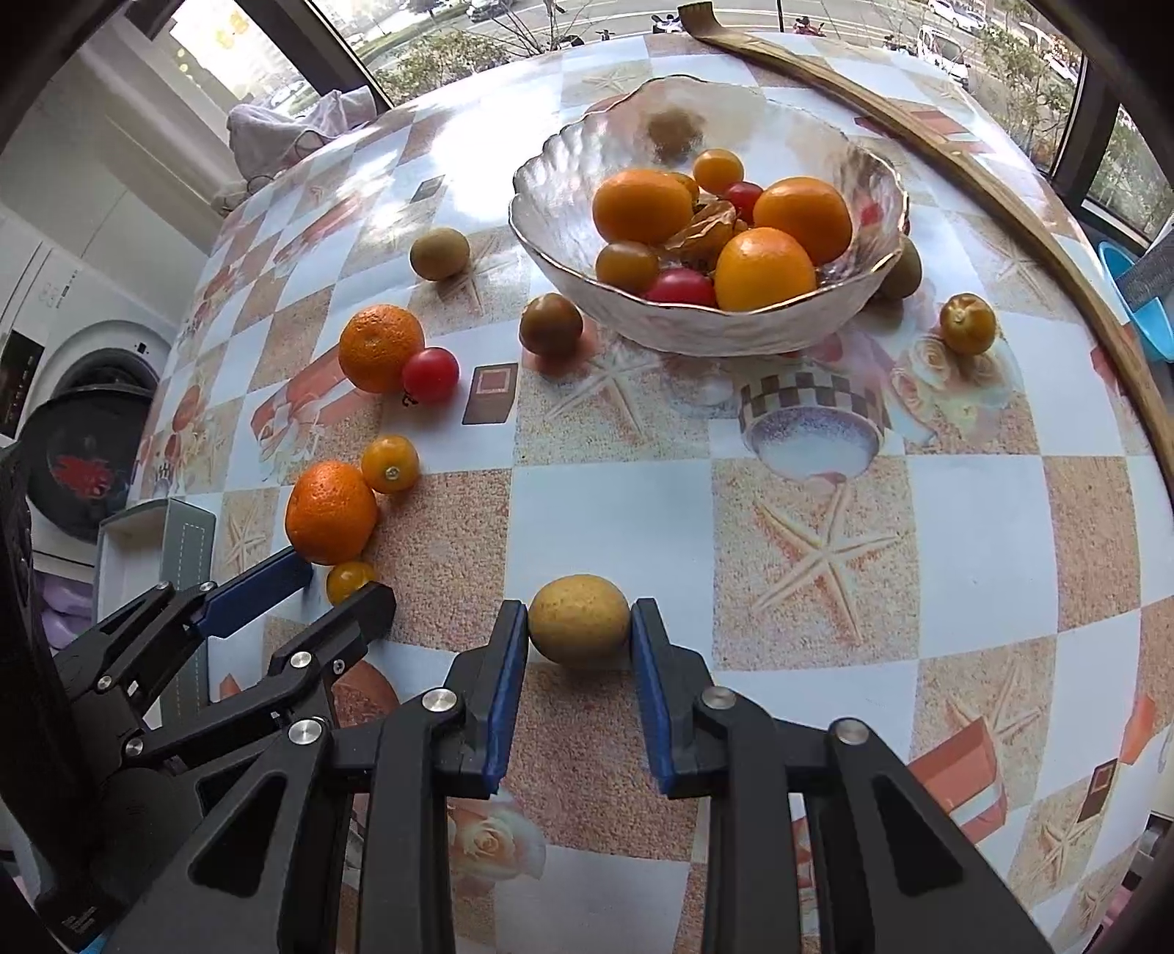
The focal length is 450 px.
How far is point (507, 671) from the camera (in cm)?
9.0
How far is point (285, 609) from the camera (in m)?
0.170
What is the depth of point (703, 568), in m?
0.126
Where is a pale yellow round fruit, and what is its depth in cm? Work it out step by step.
Position in the image: (579, 621)
Opposite edges: (528, 622), (629, 622)
Size in the image = 629 − 528 = 101 px
Physical size ≈ 2.6 cm
Depth = focal length × physical size / size in the image = 450 × 2.6 / 101 = 11.6 cm
